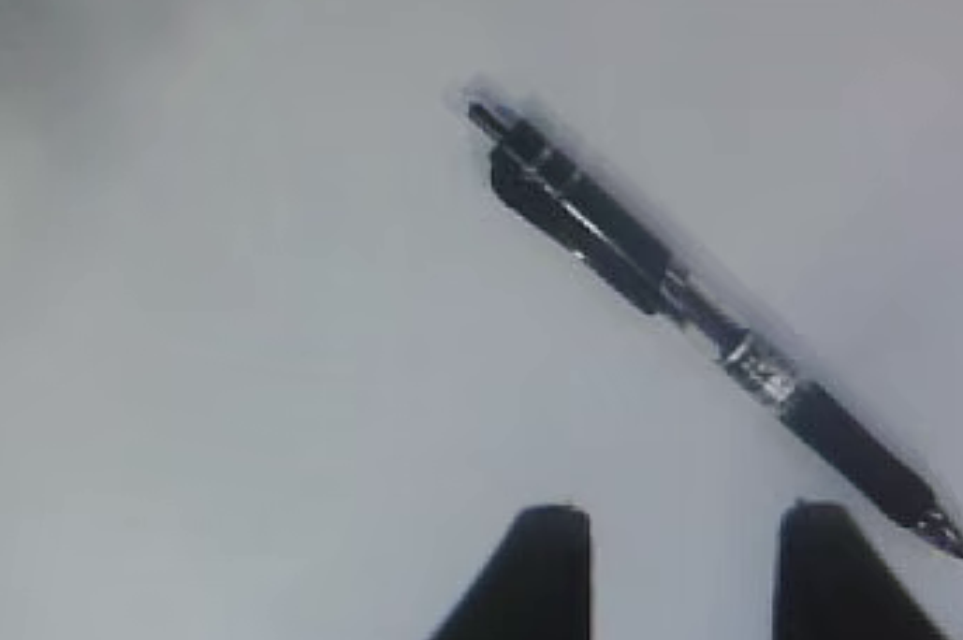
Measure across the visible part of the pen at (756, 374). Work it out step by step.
True size ≈ 14.6 cm
Edge pixels: (468, 119), (962, 557)
Size in pixels = √((962 − 468)² + (557 − 119)²) = 660 px
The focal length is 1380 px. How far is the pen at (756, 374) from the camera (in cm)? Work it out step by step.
Distance from the camera = focal length × true size ÷ size in pixels = 1380 × 14.6 ÷ 660 = 30.5 cm
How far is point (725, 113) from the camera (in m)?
0.291
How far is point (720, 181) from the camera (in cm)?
29.4
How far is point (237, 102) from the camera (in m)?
0.283
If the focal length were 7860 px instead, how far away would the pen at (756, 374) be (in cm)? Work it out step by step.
Distance from the camera = focal length × true size ÷ size in pixels = 7860 × 14.6 ÷ 660 = 173.9 cm
